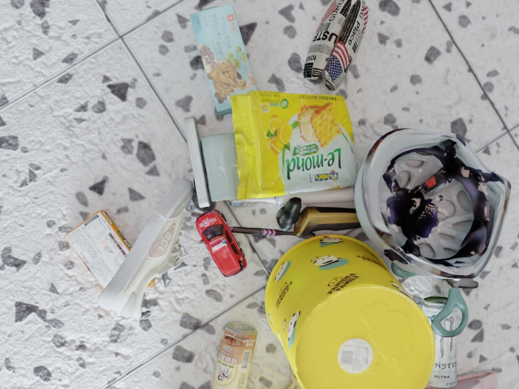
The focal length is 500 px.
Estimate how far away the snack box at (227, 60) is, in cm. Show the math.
Edges: (201, 10), (231, 112)
True span across the line of sight ≈ 18.0 cm
Span in the image = √((231 - 201)² + (112 - 10)²) = 106 px
Distance = focal length × true span / span in the image = 500 × 18.0 / 106 = 84.9 cm
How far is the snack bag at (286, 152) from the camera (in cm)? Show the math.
Edges: (235, 143), (354, 143)
True span across the line of sight ≈ 19.1 cm
Span in the image = 354 - 235 = 119 px
Distance = focal length × true span / span in the image = 500 × 19.1 / 119 = 80.3 cm
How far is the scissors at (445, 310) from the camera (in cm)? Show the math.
Edges: (393, 262), (445, 336)
True span across the line of sight ≈ 15.2 cm
Span in the image = √((445 - 393)² + (336 - 262)²) = 90 px
Distance = focal length × true span / span in the image = 500 × 15.2 / 90 = 84.4 cm
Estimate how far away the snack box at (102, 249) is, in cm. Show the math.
Edges: (70, 231), (109, 282)
True span across the line of sight ≈ 11.0 cm
Span in the image = √((109 - 70)² + (282 - 231)²) = 64 px
Distance = focal length × true span / span in the image = 500 × 11.0 / 64 = 85.9 cm
